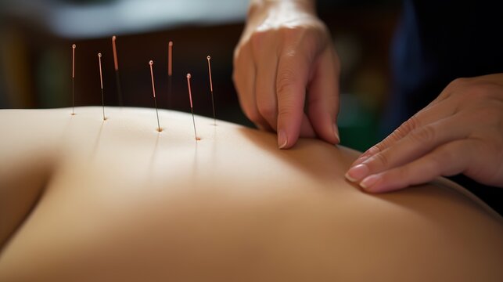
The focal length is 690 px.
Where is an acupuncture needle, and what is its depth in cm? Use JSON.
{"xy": [154, 94], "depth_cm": 49.5}
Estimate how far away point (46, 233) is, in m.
0.390
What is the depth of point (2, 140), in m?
0.421
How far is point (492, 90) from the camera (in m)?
0.471
